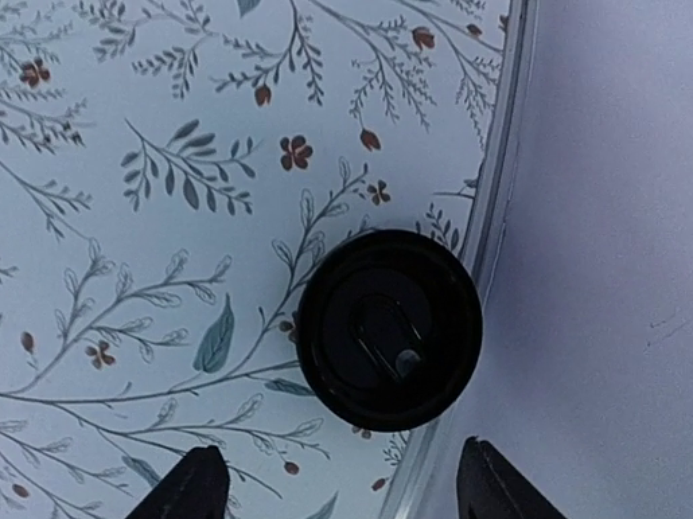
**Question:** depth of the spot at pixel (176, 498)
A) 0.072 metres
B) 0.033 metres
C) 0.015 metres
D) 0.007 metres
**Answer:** A

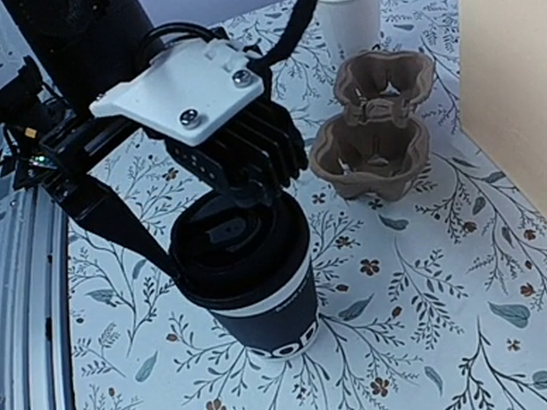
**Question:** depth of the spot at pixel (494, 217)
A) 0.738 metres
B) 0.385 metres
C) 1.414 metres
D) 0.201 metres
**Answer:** B

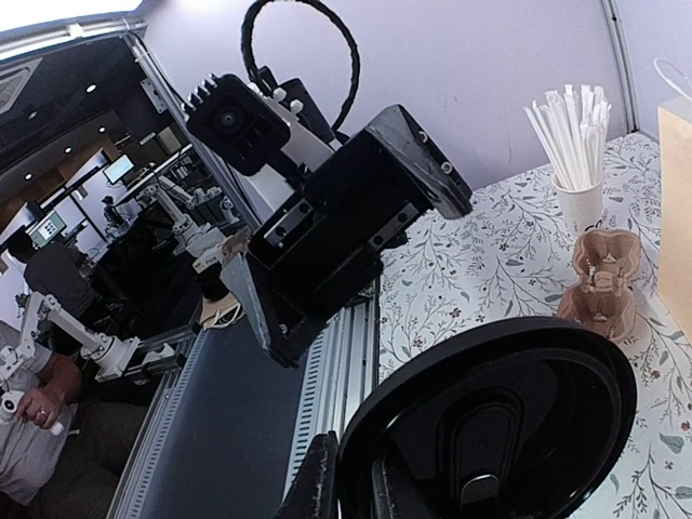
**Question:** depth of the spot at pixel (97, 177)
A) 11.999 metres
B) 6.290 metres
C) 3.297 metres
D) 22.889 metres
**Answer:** C

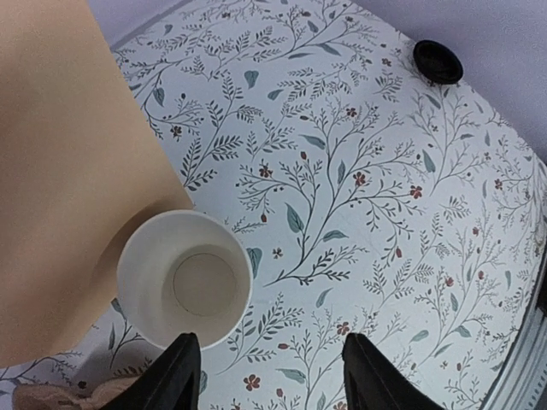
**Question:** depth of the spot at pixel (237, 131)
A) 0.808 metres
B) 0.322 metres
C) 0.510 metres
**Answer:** B

